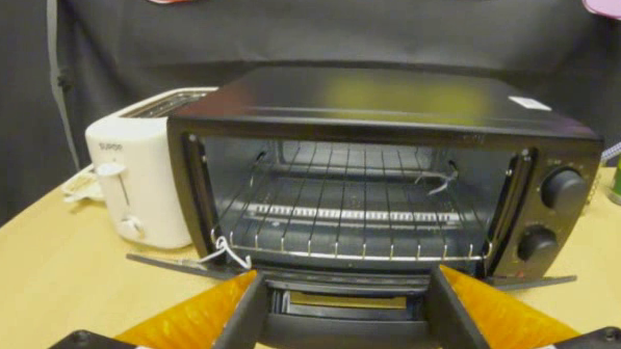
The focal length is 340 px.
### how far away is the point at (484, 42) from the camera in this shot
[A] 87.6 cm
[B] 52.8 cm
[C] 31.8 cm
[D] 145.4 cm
B

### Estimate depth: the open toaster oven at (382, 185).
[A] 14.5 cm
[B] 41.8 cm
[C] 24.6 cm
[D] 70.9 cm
B

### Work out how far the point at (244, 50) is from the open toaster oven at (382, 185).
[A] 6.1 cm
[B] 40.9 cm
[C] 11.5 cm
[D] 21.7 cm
B

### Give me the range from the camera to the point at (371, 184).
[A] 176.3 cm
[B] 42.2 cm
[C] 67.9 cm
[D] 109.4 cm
B

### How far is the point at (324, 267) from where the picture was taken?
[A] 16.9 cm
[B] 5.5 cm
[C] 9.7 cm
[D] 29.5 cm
D

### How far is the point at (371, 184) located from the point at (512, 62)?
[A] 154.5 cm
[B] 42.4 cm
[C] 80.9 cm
B

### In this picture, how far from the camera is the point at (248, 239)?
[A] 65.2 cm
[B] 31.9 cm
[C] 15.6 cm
B

